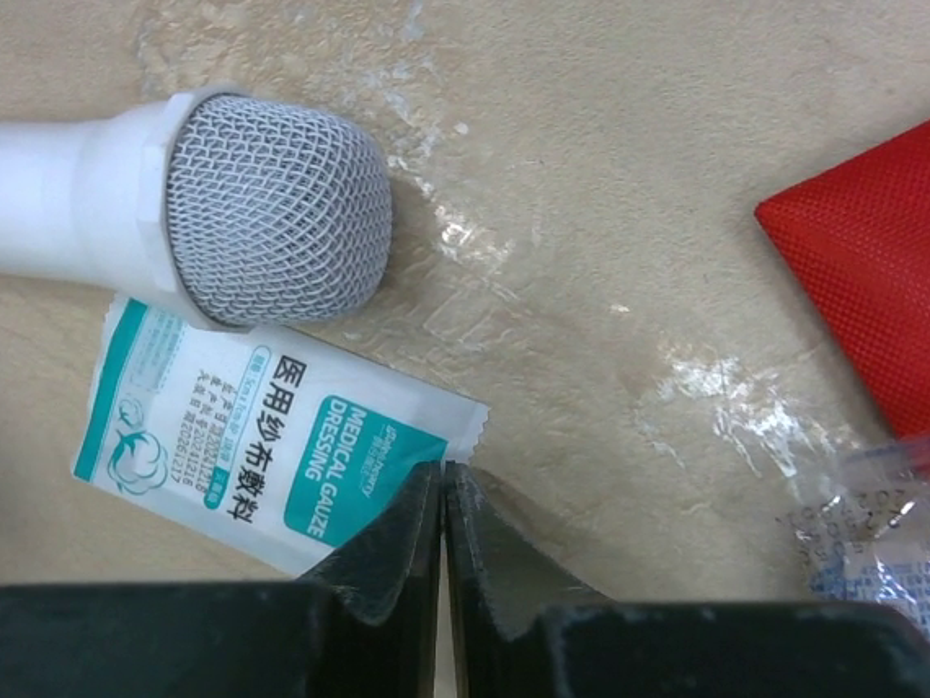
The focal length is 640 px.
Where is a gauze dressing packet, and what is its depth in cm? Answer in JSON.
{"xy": [266, 439], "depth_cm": 15.8}
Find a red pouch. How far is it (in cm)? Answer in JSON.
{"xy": [865, 232], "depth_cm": 11.6}
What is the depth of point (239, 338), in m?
0.157
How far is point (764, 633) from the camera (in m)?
0.032
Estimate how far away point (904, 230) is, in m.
0.113
